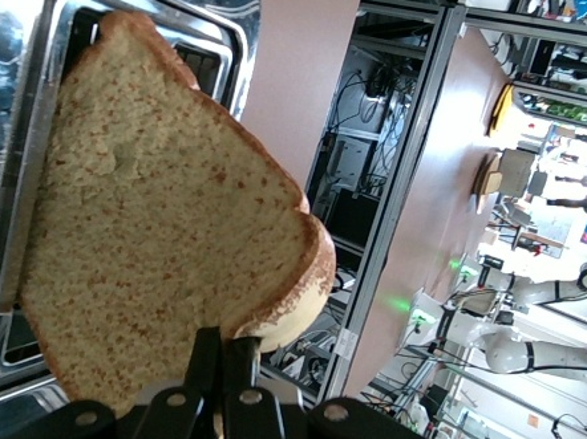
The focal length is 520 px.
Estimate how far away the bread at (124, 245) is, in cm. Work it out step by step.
Physical span ≈ 10.6 cm
Opposite edges: (32, 327), (250, 133)
Span in the image = √((250 − 32)² + (327 − 133)²) = 292 px
Depth = focal length × physical span / span in the image = 520 × 10.6 / 292 = 18.9 cm
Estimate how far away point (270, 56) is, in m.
0.61
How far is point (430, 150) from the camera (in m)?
1.47
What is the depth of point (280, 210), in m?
0.16
